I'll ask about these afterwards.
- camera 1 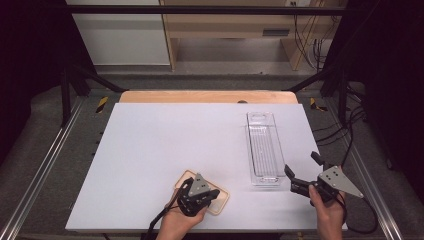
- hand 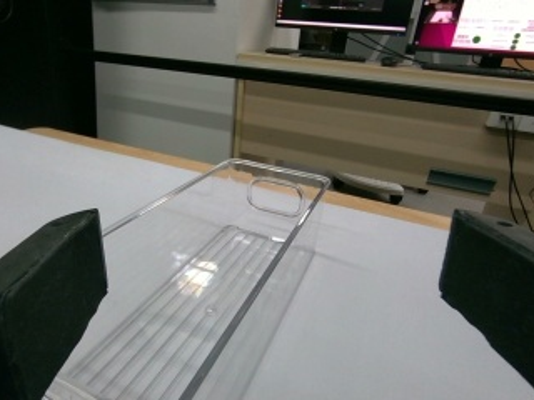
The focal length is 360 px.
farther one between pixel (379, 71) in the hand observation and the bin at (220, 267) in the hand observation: Pixel (379, 71) in the hand observation
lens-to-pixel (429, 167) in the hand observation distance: 140.4 cm
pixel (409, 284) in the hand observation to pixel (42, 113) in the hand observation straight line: 169.9 cm
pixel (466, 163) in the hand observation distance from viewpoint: 135.3 cm
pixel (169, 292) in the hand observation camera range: 26.5 cm
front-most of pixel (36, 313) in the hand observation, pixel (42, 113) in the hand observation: Pixel (36, 313) in the hand observation
